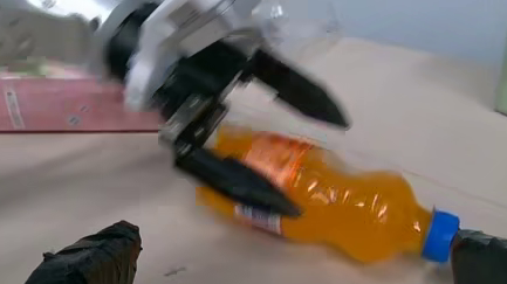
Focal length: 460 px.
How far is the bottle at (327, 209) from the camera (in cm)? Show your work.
True span: about 4.6 cm
Edge pixels: (316, 242), (343, 167)
Apparent span = sqrt((343 - 316)^2 + (242 - 167)^2) = 80 px
Depth = focal length * true span / apparent span = 460 * 4.6 / 80 = 26.4 cm
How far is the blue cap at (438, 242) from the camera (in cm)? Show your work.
True span: about 2.8 cm
Edge pixels: (433, 261), (448, 213)
Apparent span = sqrt((448 - 433)^2 + (261 - 213)^2) = 50 px
Depth = focal length * true span / apparent span = 460 * 2.8 / 50 = 25.8 cm
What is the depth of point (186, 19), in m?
0.22
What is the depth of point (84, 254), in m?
0.08
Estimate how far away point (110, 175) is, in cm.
33.4
